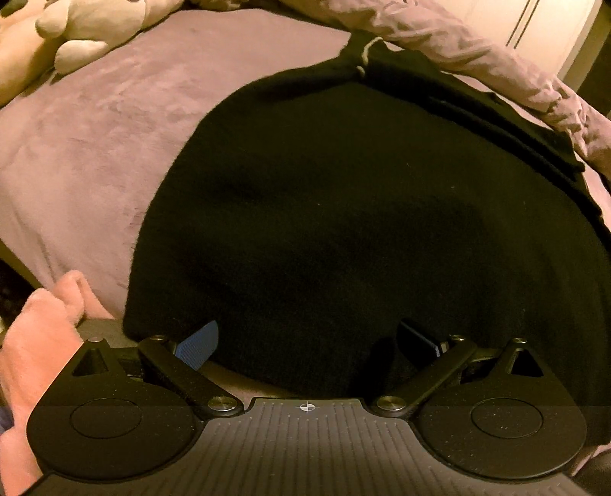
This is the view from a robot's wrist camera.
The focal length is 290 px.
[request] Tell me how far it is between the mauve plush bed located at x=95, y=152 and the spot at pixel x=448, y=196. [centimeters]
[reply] 30cm
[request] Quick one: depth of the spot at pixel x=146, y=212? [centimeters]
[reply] 16cm
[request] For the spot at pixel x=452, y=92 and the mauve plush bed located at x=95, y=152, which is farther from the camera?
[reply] the spot at pixel x=452, y=92
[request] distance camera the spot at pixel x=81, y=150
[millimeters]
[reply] 188mm
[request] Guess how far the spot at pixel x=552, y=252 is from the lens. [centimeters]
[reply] 19cm
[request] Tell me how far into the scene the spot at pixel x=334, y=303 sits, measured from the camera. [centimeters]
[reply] 15cm
